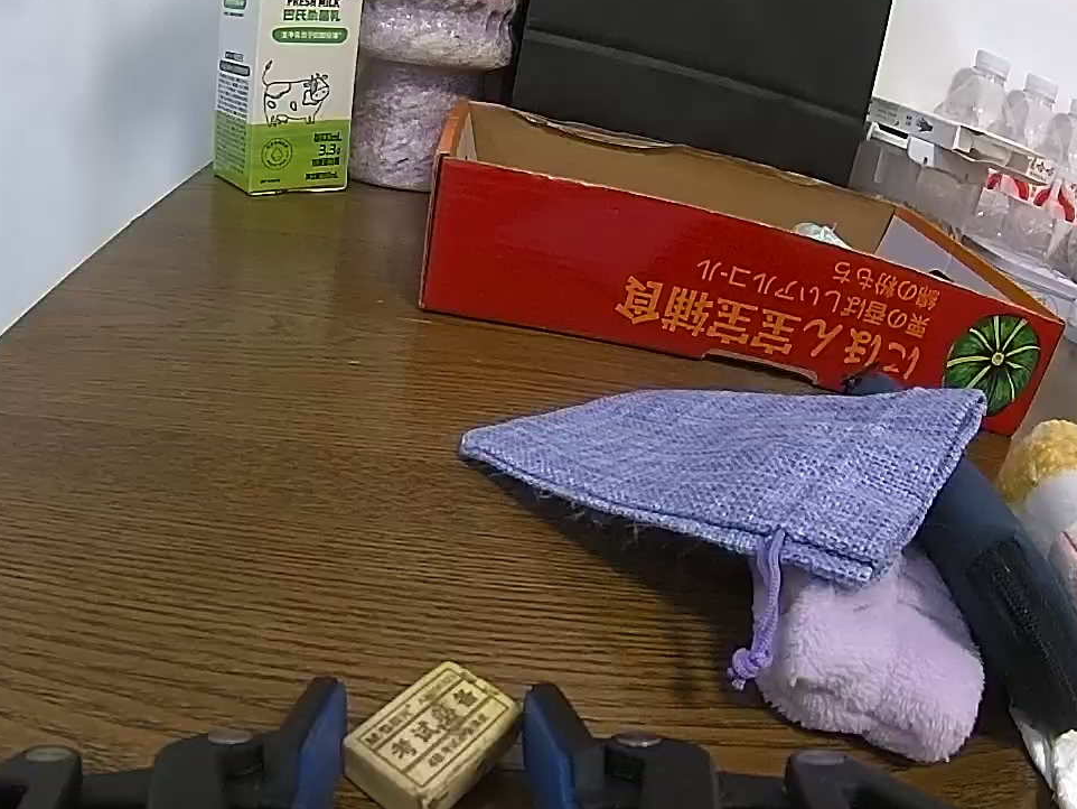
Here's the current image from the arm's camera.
[request] Let's figure out how wide the printed eraser is. Answer in mm. Just the number.
[reply] 22
[request] What's farther from the viewpoint: the open red cardboard box or the printed eraser?
[reply] open red cardboard box
[request] Could you work out the distance between the open red cardboard box seen at (x=676, y=291) and the printed eraser seen at (x=430, y=745), in mm? Just the number.
[reply] 263
[request] Give the depth of the far-edge carton relative to the camera. Answer in mm. Just the number.
[reply] 447
